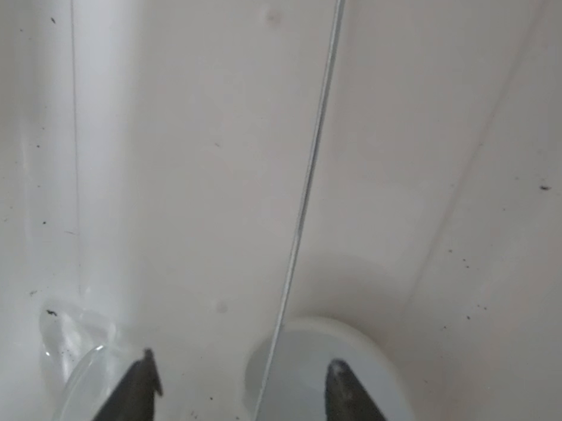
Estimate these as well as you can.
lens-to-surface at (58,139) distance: 14.6cm
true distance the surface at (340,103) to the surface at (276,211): 4.3cm
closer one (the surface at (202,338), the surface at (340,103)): the surface at (340,103)
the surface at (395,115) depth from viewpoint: 12.1cm
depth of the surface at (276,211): 14.5cm
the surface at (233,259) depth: 15.9cm
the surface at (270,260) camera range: 15.6cm
